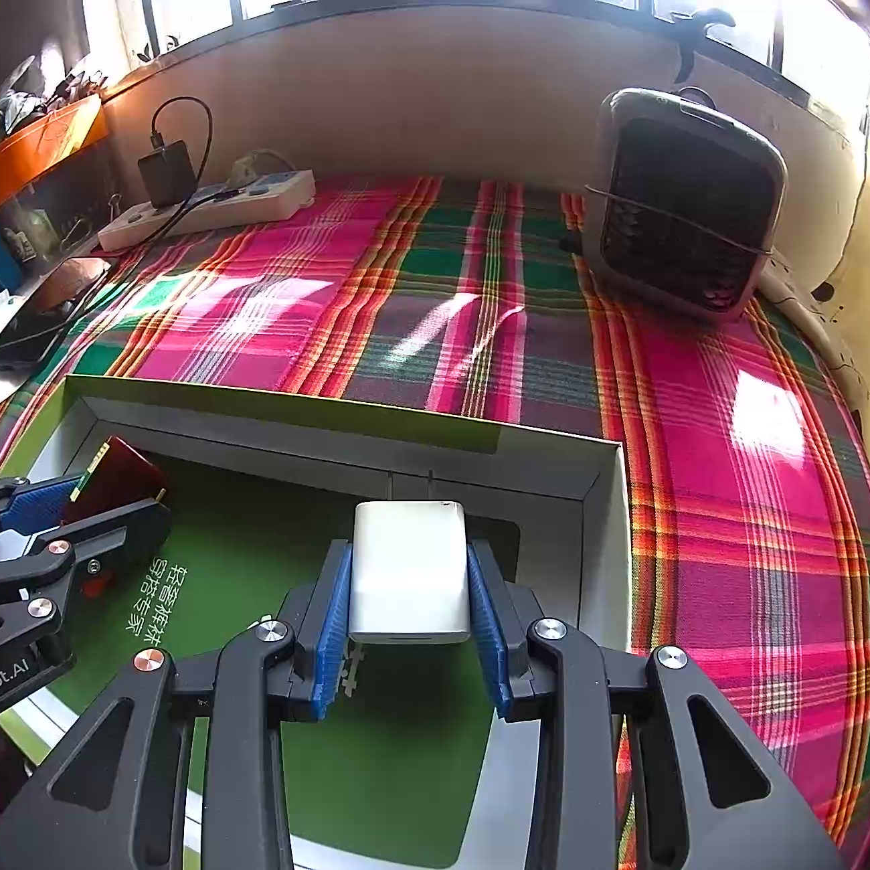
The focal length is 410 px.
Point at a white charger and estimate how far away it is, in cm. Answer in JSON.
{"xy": [409, 548], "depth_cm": 11.1}
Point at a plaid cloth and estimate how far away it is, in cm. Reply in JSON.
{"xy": [435, 294], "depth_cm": 21.7}
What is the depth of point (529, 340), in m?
0.191
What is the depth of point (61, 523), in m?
0.116
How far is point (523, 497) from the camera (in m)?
0.137
